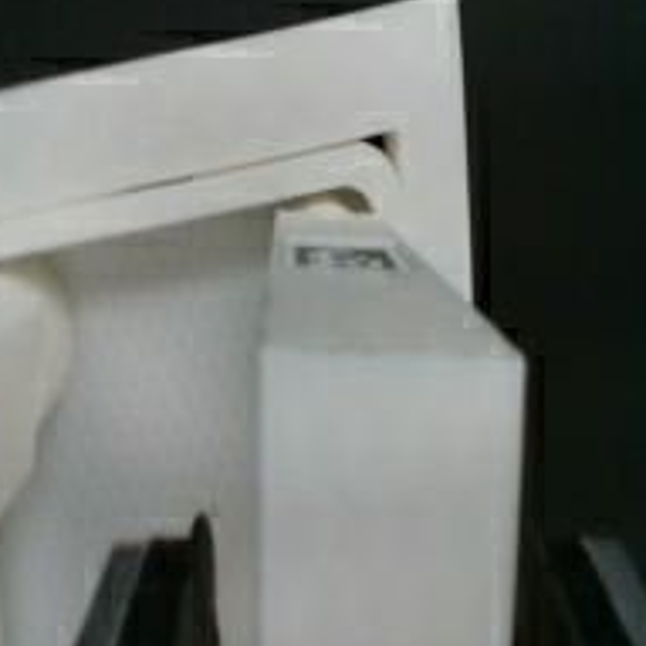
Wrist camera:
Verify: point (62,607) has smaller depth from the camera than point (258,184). No.
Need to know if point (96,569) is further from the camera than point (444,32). Yes.
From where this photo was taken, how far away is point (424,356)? Roughly 6.2 cm.
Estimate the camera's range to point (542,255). Roughly 19.7 cm.
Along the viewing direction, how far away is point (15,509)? Roughly 19.6 cm.
